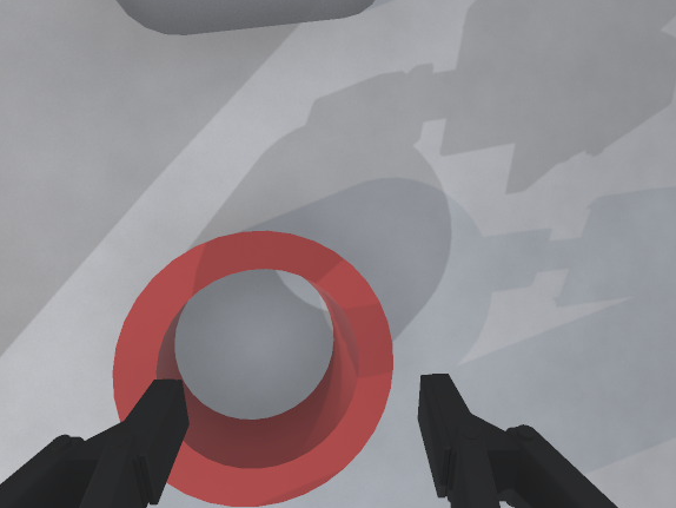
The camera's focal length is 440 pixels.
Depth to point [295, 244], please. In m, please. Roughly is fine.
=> 0.17
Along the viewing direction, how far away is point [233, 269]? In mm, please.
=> 166
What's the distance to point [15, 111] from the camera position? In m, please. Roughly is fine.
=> 0.19
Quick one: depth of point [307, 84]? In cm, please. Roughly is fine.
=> 22
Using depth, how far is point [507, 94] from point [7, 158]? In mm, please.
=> 245
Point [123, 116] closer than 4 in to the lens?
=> nope
